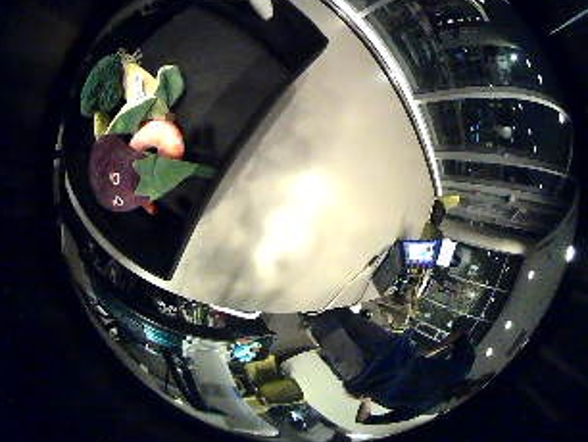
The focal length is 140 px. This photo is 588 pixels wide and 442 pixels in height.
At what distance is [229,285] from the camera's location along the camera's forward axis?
0.33m

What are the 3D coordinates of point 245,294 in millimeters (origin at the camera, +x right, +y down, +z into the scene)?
(-128, 195, 360)

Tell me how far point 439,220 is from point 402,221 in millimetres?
1780

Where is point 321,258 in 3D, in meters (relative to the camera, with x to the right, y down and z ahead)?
(0.080, 0.115, 0.433)

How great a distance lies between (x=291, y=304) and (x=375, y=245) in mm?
408

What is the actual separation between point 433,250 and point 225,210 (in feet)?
3.04

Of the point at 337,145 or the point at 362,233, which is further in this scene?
the point at 362,233

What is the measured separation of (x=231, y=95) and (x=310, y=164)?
0.22 m

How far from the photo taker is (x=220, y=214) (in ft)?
0.89

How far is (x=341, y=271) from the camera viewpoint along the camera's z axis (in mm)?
506

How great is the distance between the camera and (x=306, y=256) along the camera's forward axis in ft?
1.32

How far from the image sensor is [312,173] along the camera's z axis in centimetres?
32.4

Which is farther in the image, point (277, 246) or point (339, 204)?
point (339, 204)

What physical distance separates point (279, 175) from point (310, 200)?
0.329 ft

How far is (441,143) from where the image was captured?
1562 mm

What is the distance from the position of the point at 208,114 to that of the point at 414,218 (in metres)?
1.09

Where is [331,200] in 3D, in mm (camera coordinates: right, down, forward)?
(100, -52, 376)

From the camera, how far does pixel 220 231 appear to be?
0.28 m

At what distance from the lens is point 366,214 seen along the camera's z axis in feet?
1.53

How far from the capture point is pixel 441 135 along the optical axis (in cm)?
152.1

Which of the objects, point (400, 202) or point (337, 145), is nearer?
point (337, 145)

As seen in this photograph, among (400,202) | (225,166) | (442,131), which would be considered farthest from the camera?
(442,131)

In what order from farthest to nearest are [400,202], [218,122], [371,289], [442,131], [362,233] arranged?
[442,131], [371,289], [400,202], [362,233], [218,122]
